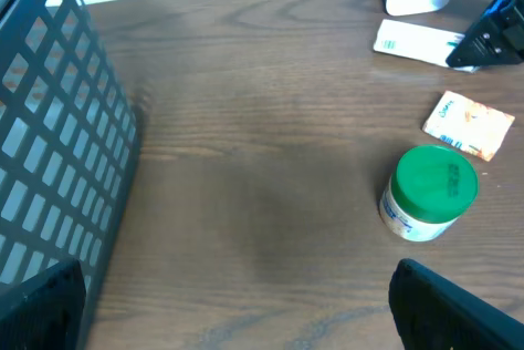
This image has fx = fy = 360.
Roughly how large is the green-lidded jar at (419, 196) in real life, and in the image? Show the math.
Actual size ≈ 9.8 cm
Endpoints: (389, 227), (461, 155)
Size in the image = √((461 − 389)² + (227 − 155)²) = 102 px
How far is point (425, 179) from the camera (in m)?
0.303
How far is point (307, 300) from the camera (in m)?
0.353
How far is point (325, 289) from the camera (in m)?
0.355
